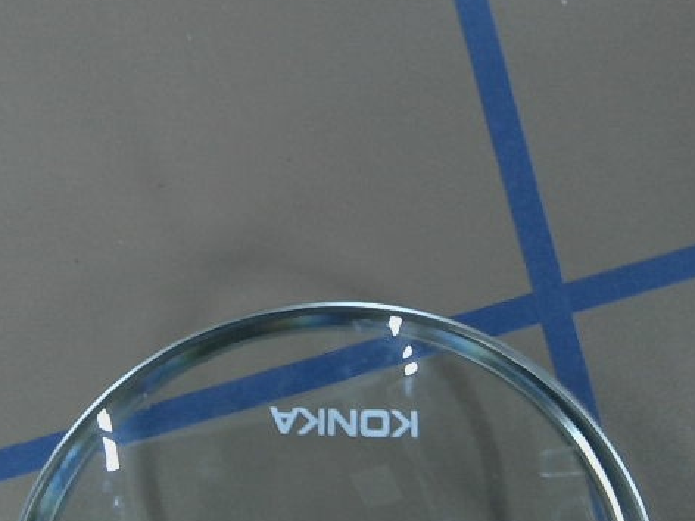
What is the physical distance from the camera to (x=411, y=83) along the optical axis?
0.721 feet

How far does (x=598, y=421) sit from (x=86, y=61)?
7.91 inches

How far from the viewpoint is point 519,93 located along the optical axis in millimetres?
222

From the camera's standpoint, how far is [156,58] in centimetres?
21.4

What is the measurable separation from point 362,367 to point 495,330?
1.76 inches

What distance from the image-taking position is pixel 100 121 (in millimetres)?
214

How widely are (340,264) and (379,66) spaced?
0.06 meters

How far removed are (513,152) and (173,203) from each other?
10.9 centimetres

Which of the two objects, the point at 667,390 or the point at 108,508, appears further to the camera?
the point at 667,390

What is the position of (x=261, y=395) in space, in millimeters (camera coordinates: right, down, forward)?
(-27, 43, 214)

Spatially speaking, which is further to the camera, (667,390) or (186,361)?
(667,390)

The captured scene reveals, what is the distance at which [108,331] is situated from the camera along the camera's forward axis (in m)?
0.21

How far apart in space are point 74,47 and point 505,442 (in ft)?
0.60

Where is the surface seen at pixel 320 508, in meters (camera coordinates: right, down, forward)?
(-0.009, 0.078, 0.212)

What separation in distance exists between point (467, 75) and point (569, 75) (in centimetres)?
3.2

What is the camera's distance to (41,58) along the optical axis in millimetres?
212

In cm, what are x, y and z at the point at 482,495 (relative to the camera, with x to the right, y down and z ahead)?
(4.1, 7.2, 21.1)

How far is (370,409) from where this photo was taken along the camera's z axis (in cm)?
21.4

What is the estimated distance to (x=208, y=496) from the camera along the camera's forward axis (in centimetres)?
21.0

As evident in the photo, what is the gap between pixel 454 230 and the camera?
22.2 centimetres
